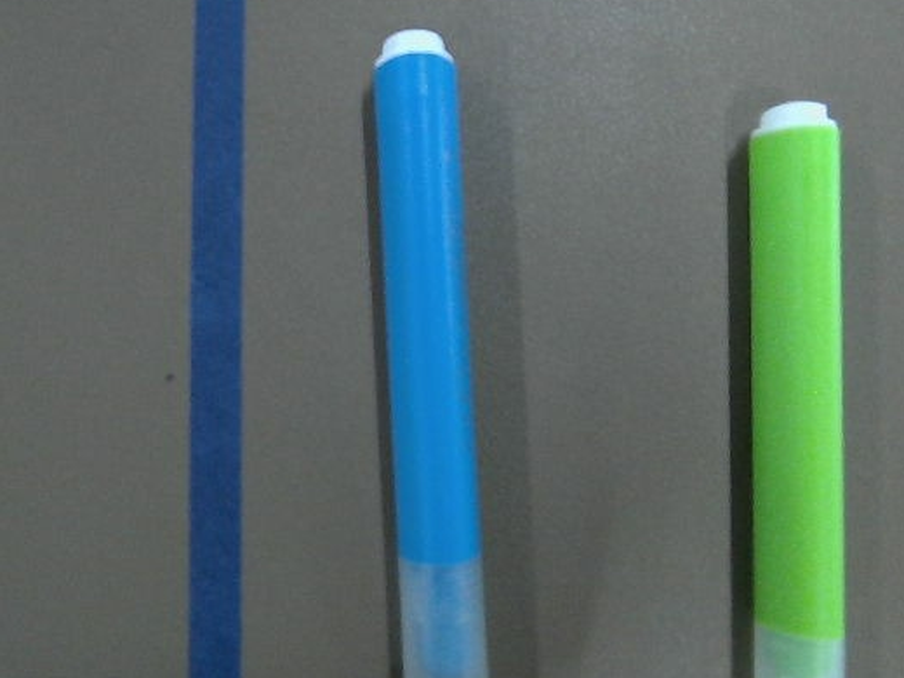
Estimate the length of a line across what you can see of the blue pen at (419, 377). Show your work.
True size ≈ 1.5 cm
Edge pixels: (388, 379), (469, 376)
Apparent size = √((469 - 388)² + (379 - 376)²) = 81 px
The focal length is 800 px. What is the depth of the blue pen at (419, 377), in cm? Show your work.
Depth = focal length × true size / apparent size = 800 × 1.5 / 81 = 14.8 cm
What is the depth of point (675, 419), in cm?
15.6
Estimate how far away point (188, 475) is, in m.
0.16
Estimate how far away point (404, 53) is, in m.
0.15
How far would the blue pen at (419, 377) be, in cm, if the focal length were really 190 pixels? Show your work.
Depth = focal length × true size / apparent size = 190 × 1.5 / 81 = 3.5 cm
